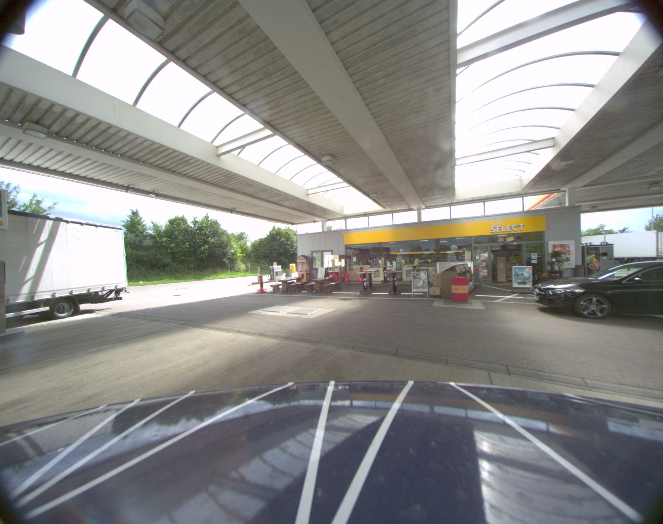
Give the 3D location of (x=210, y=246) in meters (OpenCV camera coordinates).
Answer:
(-16.05, -2.37, 30.47)

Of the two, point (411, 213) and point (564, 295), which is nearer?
point (564, 295)

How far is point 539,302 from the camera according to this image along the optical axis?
6.94 metres

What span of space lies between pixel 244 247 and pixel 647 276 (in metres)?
41.0

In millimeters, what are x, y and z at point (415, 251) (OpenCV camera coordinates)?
(8945, -1426, 25176)

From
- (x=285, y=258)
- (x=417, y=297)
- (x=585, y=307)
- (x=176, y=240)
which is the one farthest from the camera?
(x=285, y=258)

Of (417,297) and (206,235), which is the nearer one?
(417,297)

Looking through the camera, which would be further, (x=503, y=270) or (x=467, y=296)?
(x=503, y=270)

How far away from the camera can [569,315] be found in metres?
6.87

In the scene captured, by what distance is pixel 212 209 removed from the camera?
13495 millimetres

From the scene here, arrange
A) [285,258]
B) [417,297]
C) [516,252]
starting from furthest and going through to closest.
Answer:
[285,258] → [516,252] → [417,297]

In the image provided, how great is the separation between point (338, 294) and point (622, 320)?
996 cm

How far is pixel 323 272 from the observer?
17492 mm

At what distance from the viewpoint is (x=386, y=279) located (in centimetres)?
1554

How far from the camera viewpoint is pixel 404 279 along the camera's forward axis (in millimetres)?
15567

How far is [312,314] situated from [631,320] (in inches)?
333

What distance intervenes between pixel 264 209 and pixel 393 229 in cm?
843

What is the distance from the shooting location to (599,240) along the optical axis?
29.5 m

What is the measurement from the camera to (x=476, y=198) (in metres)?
12.9

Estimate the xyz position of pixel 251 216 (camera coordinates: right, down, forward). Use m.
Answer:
(-5.63, -3.30, 16.03)

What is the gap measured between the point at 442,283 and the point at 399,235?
6.53 meters

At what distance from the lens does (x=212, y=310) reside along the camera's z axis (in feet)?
31.9

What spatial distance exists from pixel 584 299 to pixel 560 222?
804cm
